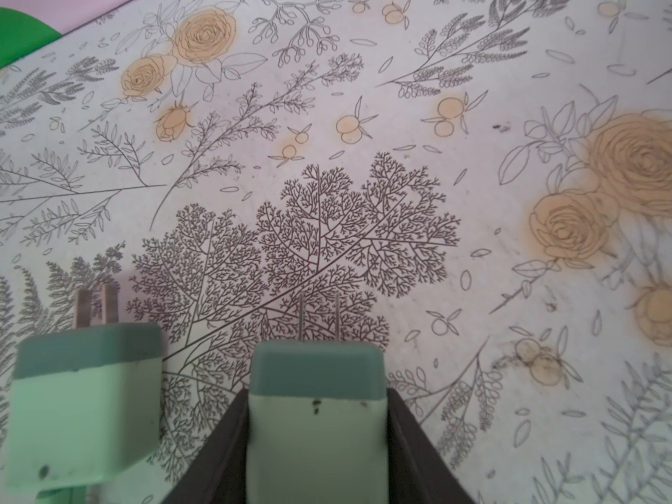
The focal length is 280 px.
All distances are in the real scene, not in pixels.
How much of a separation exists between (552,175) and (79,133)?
236 millimetres

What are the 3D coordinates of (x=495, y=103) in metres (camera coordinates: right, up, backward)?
(0.073, 0.064, -0.133)

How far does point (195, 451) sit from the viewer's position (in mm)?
104

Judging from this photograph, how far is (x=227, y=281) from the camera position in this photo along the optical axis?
0.395 ft

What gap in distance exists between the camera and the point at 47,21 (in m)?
0.184

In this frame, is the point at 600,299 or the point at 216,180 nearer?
the point at 600,299

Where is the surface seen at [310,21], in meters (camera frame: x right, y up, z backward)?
(-0.015, 0.120, -0.154)

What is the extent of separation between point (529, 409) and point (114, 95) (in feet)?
0.787

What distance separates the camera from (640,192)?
0.390ft

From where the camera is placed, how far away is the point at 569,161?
4.88 inches

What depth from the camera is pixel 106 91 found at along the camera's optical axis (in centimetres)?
15.3

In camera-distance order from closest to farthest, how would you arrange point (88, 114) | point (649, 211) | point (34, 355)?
point (34, 355)
point (649, 211)
point (88, 114)

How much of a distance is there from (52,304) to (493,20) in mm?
250

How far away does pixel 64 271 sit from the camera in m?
0.127

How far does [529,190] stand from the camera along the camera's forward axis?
0.400ft

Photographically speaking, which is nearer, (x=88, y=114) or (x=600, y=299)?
(x=600, y=299)

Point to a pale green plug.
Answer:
(315, 436)

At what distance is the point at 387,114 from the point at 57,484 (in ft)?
0.584
